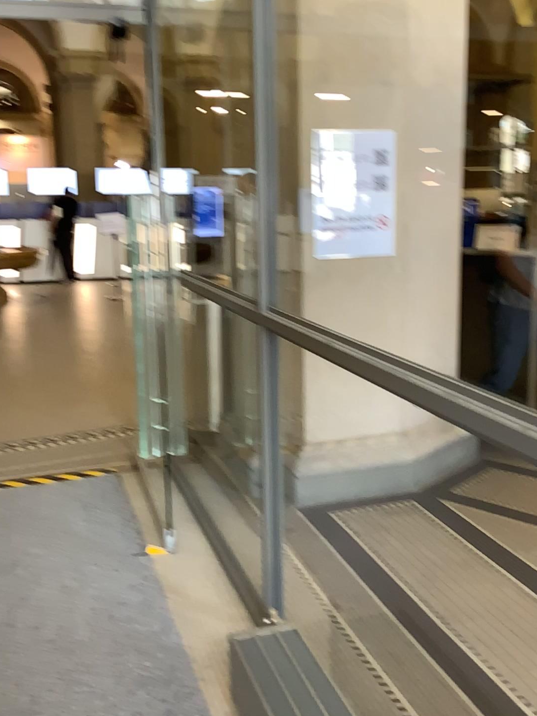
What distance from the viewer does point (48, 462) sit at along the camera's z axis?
180 inches

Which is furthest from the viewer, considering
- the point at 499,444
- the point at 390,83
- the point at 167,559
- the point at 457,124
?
the point at 457,124

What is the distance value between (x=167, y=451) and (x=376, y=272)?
53.5 inches

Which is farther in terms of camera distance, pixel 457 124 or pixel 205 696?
pixel 457 124

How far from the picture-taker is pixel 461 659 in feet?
7.96

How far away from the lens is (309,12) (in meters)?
3.64

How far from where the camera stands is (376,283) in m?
3.96

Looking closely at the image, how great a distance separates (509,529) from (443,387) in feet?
7.82

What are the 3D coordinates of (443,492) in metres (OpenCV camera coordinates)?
(0.90, 0.69, 4.09)

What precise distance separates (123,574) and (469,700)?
1.49m

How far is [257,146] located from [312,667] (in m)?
2.20

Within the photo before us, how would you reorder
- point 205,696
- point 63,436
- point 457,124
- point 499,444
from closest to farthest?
point 499,444 < point 205,696 < point 457,124 < point 63,436

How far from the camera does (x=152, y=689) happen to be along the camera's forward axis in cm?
248

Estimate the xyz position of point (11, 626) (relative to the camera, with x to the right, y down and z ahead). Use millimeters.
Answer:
(-915, 955, 2860)

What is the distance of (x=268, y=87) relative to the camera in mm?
3670

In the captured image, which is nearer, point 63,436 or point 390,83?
point 390,83

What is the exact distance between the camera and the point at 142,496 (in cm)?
383

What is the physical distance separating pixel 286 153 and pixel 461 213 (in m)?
1.17

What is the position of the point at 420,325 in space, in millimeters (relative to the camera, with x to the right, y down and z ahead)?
(818, -178, 4237)

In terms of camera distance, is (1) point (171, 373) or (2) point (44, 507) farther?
(2) point (44, 507)

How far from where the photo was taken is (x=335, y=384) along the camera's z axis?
3.99m

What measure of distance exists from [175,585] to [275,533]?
65 centimetres

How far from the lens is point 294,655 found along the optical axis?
210cm
